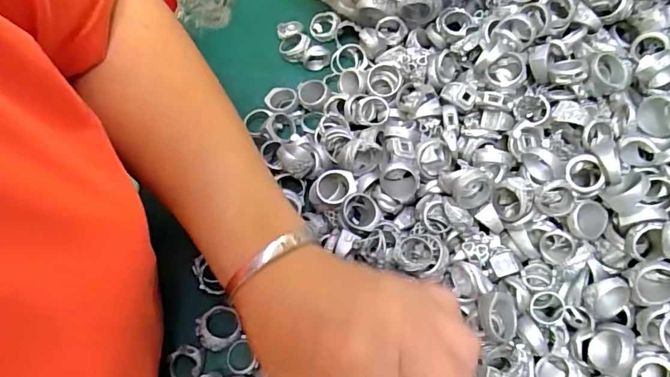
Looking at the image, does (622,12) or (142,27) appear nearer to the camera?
(142,27)

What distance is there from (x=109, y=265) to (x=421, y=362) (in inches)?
5.36

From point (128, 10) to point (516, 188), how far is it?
0.810 ft

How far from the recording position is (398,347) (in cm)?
19.9

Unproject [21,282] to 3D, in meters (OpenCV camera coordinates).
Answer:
(-0.107, 0.032, 0.162)

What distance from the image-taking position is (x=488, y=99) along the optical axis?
315 millimetres

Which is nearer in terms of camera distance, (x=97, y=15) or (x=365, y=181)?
(x=97, y=15)

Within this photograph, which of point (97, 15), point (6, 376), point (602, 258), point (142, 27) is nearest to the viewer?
point (6, 376)

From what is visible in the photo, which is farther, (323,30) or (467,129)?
(323,30)

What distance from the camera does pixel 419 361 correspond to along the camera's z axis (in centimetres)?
20.0

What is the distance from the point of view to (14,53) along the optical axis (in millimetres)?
163

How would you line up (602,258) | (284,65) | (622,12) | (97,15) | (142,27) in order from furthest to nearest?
(284,65) > (622,12) > (602,258) > (142,27) > (97,15)

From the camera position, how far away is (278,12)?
0.409 m

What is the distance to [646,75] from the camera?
0.301m

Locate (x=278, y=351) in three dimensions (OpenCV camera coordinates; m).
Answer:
(-0.025, 0.072, 0.211)

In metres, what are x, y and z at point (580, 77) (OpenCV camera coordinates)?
(0.161, -0.073, 0.311)

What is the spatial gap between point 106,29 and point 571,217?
0.930 ft

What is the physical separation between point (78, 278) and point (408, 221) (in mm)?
203

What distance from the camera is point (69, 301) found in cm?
18.0

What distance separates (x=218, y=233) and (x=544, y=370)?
20.5cm

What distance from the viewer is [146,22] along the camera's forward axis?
0.848 ft

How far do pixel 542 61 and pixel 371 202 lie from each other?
0.502 ft

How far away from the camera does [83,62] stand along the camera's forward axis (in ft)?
0.774
